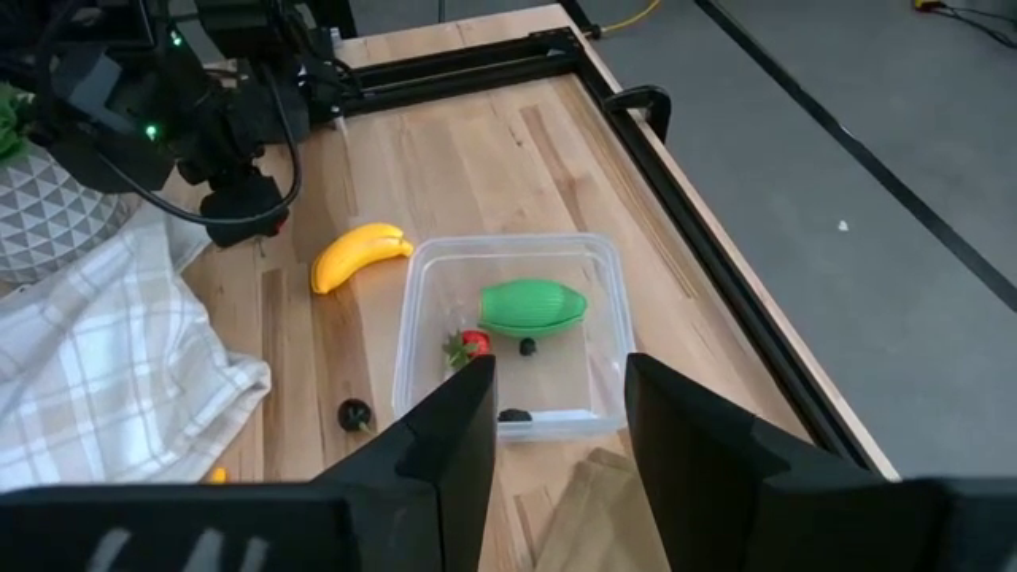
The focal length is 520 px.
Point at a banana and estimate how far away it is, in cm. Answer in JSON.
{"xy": [372, 243], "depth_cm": 48.3}
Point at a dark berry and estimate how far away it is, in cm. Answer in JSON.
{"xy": [355, 415], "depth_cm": 39.5}
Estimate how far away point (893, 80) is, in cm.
213.0
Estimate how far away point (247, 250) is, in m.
0.51
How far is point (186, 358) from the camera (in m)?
0.41
